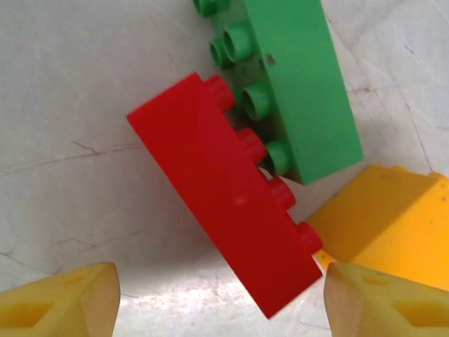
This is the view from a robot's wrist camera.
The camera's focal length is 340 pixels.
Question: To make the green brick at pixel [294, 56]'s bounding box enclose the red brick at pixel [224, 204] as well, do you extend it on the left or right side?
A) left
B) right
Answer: A

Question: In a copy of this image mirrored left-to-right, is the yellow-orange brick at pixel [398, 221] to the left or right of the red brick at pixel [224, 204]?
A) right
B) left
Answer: B

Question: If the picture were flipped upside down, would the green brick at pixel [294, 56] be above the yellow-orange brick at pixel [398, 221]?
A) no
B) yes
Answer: A

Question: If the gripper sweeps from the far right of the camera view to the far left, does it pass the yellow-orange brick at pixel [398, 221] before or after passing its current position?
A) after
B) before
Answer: B

